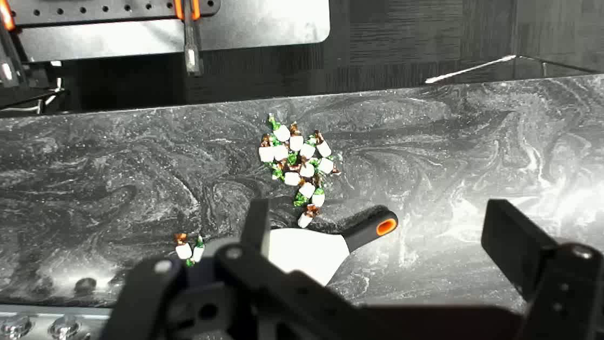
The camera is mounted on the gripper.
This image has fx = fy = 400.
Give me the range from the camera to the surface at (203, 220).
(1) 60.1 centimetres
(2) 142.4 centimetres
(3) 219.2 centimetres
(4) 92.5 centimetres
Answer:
(1) 60.1 centimetres
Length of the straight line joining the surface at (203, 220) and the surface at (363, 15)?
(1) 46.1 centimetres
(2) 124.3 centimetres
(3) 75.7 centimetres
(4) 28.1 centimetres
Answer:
(2) 124.3 centimetres
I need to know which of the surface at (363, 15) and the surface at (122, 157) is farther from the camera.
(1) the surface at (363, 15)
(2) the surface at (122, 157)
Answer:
(1) the surface at (363, 15)
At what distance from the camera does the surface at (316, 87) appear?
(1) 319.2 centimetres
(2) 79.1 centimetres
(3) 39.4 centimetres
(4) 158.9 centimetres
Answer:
(4) 158.9 centimetres
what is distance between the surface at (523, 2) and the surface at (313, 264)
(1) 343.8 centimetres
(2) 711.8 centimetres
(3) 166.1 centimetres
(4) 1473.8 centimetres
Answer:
(3) 166.1 centimetres
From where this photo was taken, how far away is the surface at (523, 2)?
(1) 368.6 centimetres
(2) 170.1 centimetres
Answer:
(2) 170.1 centimetres
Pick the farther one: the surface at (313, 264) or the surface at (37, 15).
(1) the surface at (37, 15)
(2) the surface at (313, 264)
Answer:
(2) the surface at (313, 264)
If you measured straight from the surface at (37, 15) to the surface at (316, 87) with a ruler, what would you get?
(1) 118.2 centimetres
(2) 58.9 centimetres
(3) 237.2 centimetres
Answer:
(1) 118.2 centimetres
